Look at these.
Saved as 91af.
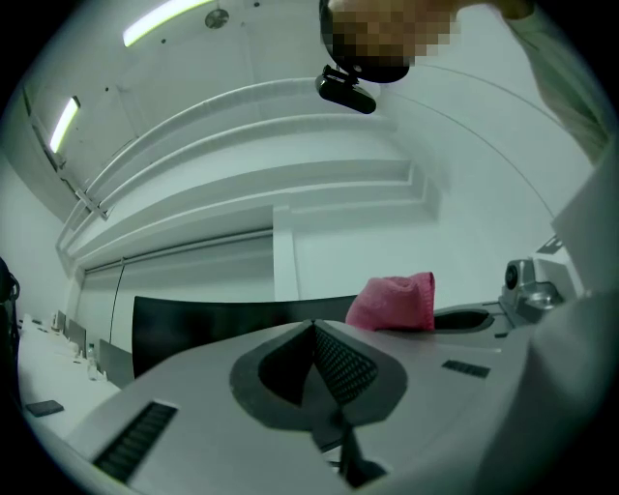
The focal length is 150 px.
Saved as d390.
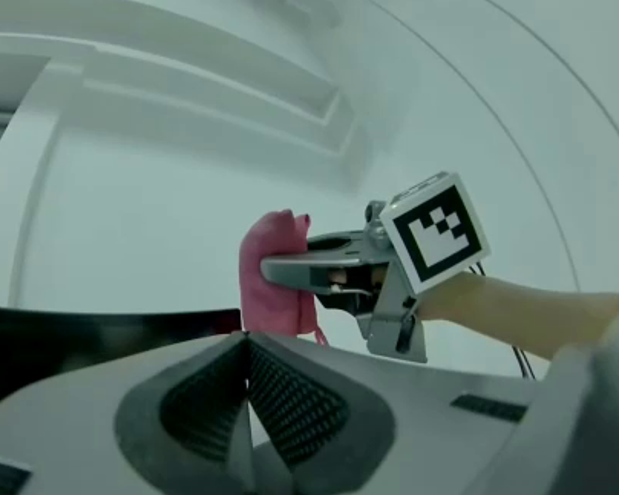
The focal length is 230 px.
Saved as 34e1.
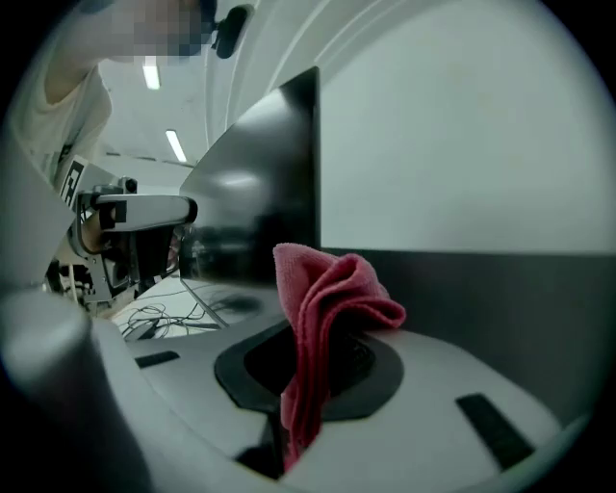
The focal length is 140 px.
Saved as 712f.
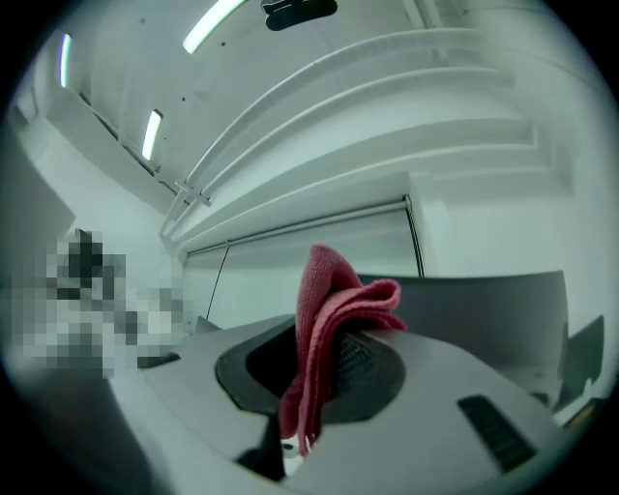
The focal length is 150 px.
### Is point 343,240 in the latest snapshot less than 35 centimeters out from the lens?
No

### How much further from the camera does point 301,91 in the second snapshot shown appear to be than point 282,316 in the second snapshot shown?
The gap is 54.7 centimeters.

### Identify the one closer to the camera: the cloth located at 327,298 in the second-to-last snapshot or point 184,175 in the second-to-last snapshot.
That's the cloth located at 327,298 in the second-to-last snapshot.

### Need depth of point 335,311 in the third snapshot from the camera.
Approximately 8.1 centimeters.

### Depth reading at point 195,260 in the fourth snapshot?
About 207.9 centimeters.

